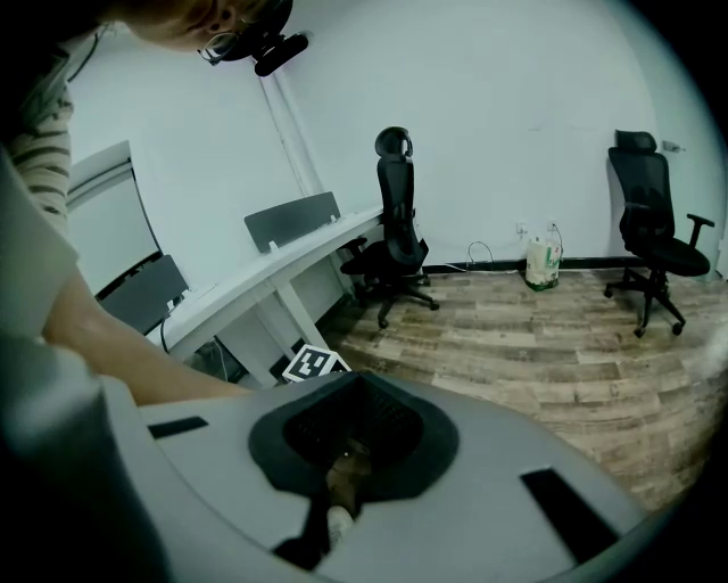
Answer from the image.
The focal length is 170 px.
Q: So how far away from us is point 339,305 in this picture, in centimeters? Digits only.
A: 162.0
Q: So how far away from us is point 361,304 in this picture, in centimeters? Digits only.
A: 155.6
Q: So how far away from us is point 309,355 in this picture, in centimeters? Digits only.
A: 25.2
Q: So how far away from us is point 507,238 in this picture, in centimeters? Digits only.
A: 108.8
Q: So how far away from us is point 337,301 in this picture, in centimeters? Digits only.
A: 160.4
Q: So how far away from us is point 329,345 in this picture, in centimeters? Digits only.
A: 123.0
